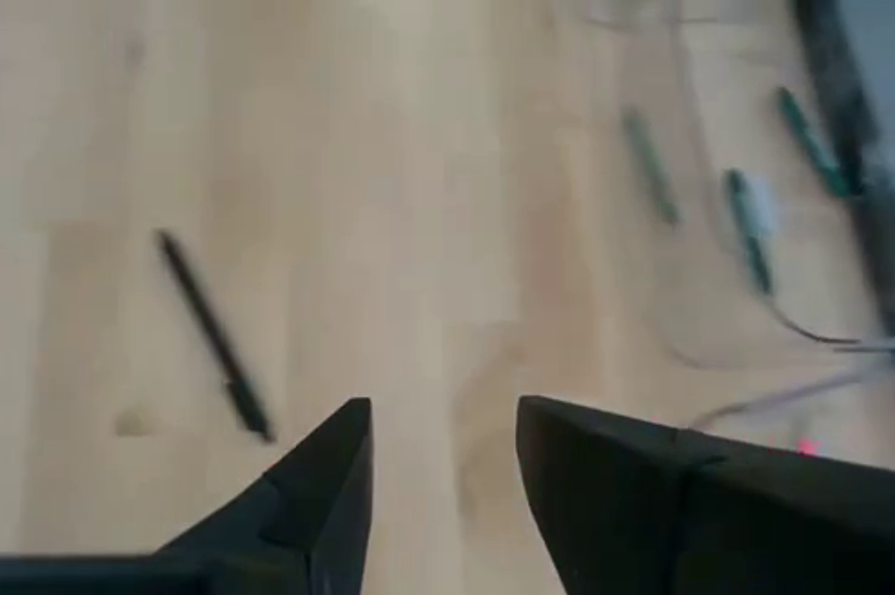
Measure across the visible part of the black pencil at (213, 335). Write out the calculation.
Real span ≈ 14.5 cm
Endpoints: (160, 230), (266, 441)
Apparent span = √((266 - 160)² + (441 - 230)²) = 236 px
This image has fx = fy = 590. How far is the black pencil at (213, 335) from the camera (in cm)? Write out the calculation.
Distance = focal length × real span / apparent span = 590 × 14.5 / 236 = 36.2 cm
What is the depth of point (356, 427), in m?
0.09
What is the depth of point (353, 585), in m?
0.08
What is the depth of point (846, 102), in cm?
41.4
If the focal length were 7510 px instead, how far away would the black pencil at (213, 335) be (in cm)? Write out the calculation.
Distance = focal length × real span / apparent span = 7510 × 14.5 / 236 = 461.4 cm
